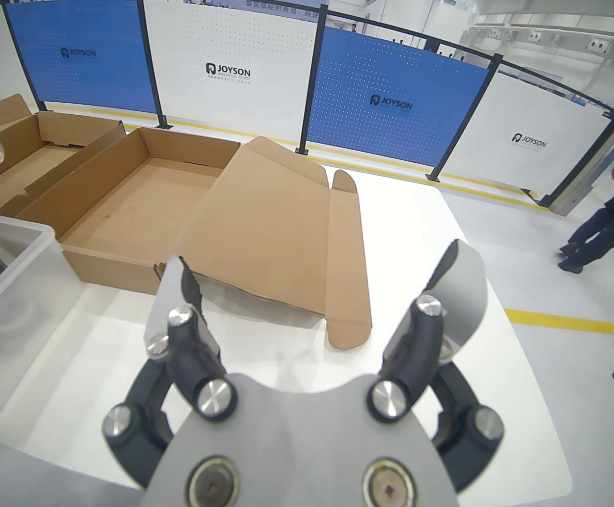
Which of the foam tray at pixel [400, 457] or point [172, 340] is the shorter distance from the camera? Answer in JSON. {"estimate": null}
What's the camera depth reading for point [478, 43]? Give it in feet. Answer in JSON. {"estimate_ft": 7.9}
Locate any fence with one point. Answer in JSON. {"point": [394, 96]}
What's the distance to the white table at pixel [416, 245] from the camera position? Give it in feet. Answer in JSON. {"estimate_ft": 1.4}
